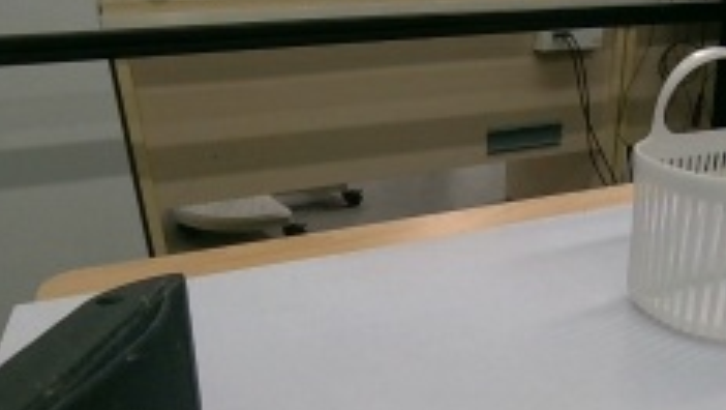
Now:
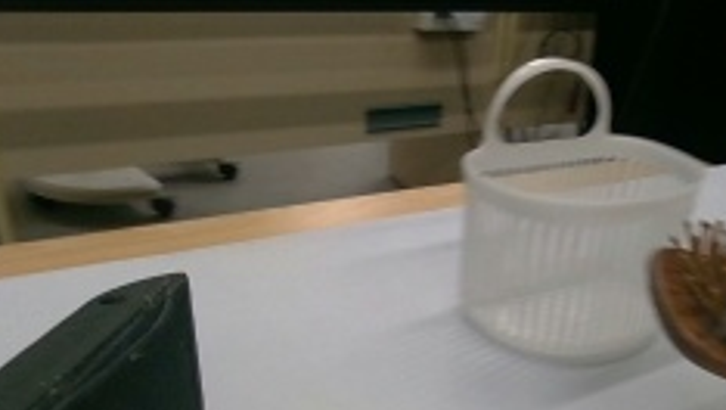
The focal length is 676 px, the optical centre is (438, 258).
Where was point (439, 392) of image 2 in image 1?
[618, 375]
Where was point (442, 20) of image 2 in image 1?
[561, 39]
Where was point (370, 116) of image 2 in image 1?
[491, 138]
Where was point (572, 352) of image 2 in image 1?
out of view
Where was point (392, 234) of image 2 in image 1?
[547, 234]
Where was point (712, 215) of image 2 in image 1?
out of view
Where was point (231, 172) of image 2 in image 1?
[354, 199]
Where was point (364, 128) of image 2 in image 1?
[485, 150]
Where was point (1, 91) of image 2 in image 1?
[161, 129]
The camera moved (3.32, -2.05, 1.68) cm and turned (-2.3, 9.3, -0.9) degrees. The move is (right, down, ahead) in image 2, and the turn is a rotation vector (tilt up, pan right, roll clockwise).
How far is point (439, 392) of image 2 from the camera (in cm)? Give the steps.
Match in image 1: (618, 375)
Lens distortion: small
With the camera's turn undone = (618, 375) rotated by (2.3, -9.3, 0.9) degrees = (502, 346)
Parallax in x = 502 − 439 = 63 px
Pixels from centre = 502 − 438 = 64 px
Depth = (focal length × move right − pixels from centre × move ahead) / parallax = (676 × 3.32 − 64 × 1.68) / 63 = (2244.32 − 107.52) / 63 = 2136.8 / 63 = 33.9 cm
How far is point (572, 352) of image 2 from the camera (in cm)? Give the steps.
Match in image 1: out of view, so can't triangulate
Depth ≈ 35.6 cm
